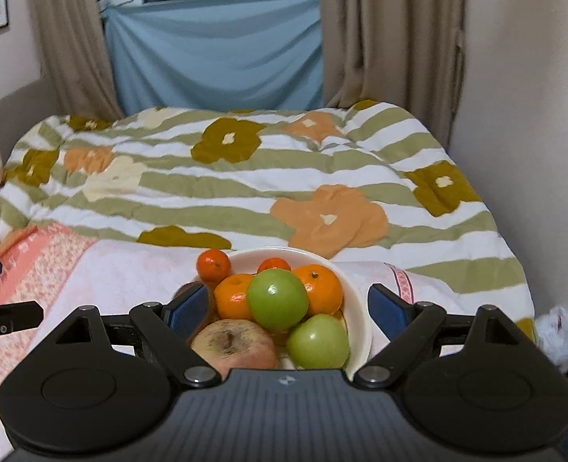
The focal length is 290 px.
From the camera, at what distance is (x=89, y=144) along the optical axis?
1.04 m

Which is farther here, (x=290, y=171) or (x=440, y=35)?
(x=440, y=35)

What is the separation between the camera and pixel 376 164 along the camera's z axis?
797 millimetres

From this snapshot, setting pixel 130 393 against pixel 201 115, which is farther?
pixel 201 115

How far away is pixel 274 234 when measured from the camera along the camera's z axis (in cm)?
66.7

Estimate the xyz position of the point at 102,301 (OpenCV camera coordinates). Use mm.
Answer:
(-232, 93, 322)

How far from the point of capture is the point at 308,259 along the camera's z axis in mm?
333

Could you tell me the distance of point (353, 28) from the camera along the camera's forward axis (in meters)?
0.90

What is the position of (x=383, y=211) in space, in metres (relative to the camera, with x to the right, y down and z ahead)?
(0.239, -0.046, 0.687)

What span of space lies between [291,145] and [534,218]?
79.7 cm

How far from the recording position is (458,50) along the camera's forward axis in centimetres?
93.1

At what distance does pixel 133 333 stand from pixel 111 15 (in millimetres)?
1765

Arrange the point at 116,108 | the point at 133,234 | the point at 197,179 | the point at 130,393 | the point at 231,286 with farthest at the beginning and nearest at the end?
the point at 116,108
the point at 197,179
the point at 133,234
the point at 231,286
the point at 130,393

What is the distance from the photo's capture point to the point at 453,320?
83 millimetres

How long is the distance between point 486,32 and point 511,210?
68.6 cm

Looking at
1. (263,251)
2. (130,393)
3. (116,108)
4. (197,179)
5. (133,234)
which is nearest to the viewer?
(130,393)

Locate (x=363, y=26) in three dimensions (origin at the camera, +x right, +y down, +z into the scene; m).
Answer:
(0.298, -0.759, 0.886)

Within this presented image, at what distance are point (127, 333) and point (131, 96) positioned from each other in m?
1.73

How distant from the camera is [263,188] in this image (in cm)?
79.6

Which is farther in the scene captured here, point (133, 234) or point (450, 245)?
point (133, 234)

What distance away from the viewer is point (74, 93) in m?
1.21

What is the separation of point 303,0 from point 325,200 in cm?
102.1

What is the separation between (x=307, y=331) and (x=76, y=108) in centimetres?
175.8
